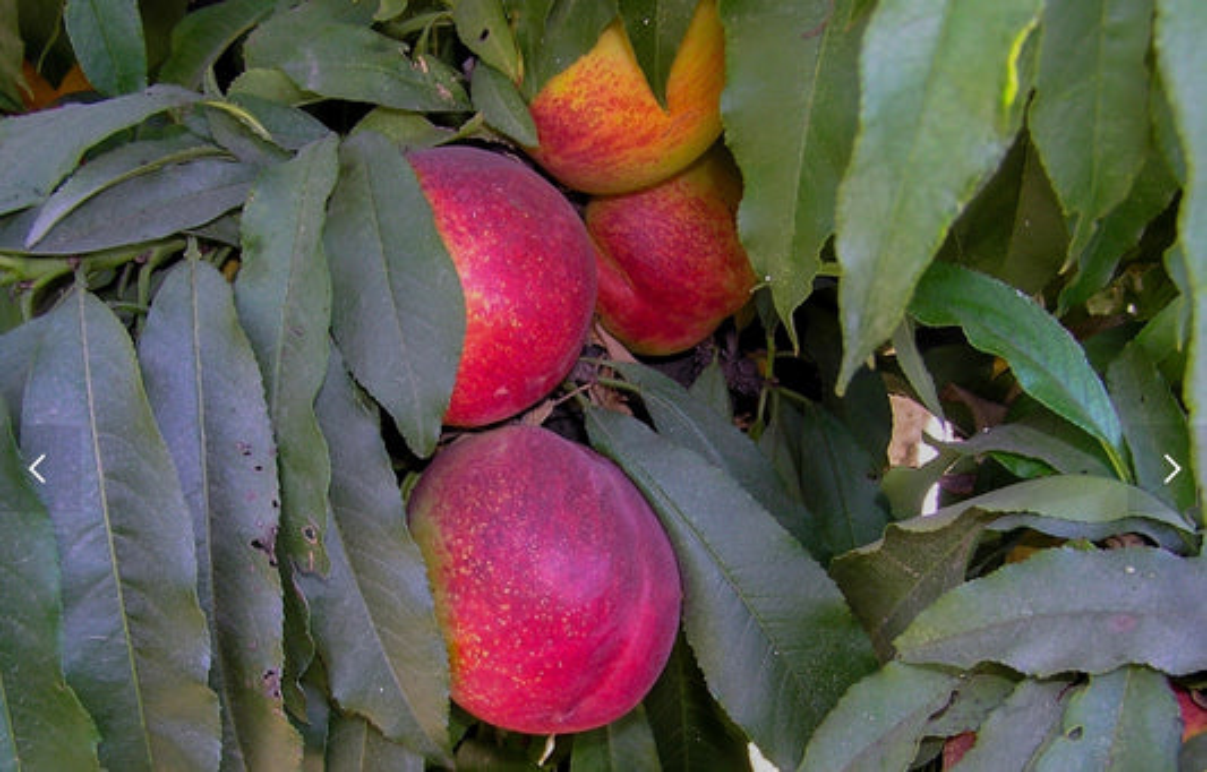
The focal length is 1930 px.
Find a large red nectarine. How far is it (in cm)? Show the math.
Pixel: (544, 580)
Opposite edges: (485, 433), (601, 725)
Span in pixels = sqrt((601 - 485)**2 + (725 - 433)**2) = 314 px
True span ~ 7.6 cm
Depth = focal length * true span / span in pixels = 1930 * 7.6 / 314 = 46.7 cm
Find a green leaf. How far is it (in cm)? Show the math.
Pixel: (290, 331)
Opposite edges: (286, 164), (300, 567)
Span in pixels = sqrt((300 - 286)**2 + (567 - 164)**2) = 403 px
True span ~ 9.3 cm
Depth = focal length * true span / span in pixels = 1930 * 9.3 / 403 = 44.5 cm
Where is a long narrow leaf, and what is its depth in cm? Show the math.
Pixel: (746, 592)
Opposite edges: (605, 410), (818, 718)
Span in pixels = sqrt((818 - 605)**2 + (718 - 410)**2) = 374 px
True span ~ 9.3 cm
Depth = focal length * true span / span in pixels = 1930 * 9.3 / 374 = 48.0 cm
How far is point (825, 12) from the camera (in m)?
0.414
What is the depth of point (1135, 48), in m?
0.367
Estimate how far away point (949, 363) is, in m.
0.552
